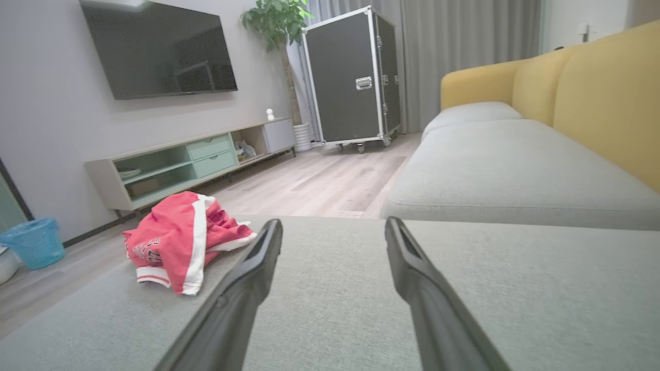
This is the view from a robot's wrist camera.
Between the point at (74, 182) and the garment near (180, 239), which is at greater depth? Answer in JSON.
Answer: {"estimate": "point at (74, 182)"}
Please give distance of the point at (371, 291) from the garment near (180, 239). (Unit: centimetres) Answer in JSON.
Answer: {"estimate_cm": 27.8}
distance from the point at (447, 226) to the point at (220, 324)? (Unit: centimetres) Answer in JSON.
Answer: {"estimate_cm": 39.3}
Compared with the point at (337, 123), is the point at (447, 226) farther from the camera? Answer in JSON.
Answer: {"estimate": false}
